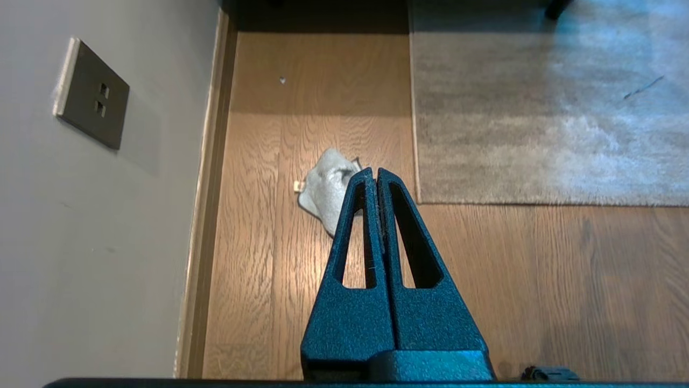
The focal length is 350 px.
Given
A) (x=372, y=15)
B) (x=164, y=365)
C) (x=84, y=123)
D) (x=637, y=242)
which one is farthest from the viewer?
(x=372, y=15)

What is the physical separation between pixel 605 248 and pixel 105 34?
0.881 meters

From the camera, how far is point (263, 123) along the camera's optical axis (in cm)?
75.0

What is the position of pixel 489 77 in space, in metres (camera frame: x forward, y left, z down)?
(0.770, -0.317, -0.270)

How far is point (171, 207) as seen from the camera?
0.539 metres

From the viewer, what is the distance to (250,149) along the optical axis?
73.6 centimetres

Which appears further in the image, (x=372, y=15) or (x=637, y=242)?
(x=372, y=15)

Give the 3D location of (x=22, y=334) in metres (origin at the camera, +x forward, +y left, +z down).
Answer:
(0.289, 0.266, 0.110)

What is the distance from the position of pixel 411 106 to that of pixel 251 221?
1.353 ft

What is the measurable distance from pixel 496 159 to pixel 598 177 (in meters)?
0.211

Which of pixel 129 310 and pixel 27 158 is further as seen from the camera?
pixel 129 310

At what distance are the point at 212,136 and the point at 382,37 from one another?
1.446 ft

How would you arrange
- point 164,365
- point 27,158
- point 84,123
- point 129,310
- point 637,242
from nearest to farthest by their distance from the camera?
1. point 27,158
2. point 84,123
3. point 129,310
4. point 164,365
5. point 637,242

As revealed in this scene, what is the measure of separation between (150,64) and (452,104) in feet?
1.867

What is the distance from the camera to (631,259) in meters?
0.685

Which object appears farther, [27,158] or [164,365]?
[164,365]

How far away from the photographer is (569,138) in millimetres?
737

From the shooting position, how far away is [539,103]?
756 millimetres

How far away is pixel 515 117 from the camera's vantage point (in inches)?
29.43

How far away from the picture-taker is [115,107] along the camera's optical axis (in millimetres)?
392

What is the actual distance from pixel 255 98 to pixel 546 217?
25.79 inches

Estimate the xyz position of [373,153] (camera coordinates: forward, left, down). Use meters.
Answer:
(0.736, -0.060, -0.099)

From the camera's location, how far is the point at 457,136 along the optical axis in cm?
73.6
